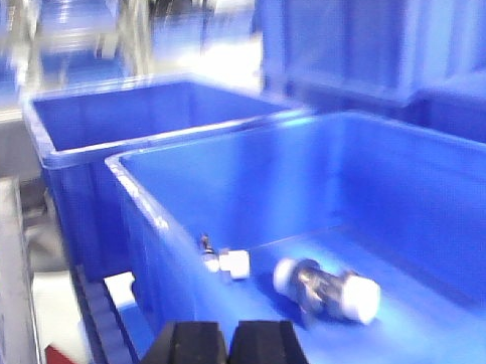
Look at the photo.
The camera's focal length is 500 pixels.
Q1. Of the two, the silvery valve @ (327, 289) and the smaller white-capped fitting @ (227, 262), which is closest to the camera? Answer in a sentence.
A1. The nearer one is the silvery valve.

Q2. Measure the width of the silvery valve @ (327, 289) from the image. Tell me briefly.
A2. Just about 0.041m.

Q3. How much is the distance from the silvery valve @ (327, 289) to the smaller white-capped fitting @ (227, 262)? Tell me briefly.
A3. Around 0.127m.

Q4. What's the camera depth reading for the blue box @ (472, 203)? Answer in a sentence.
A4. It's roughly 0.475m from the lens.

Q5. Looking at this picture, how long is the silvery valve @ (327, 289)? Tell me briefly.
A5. 0.106m or so.

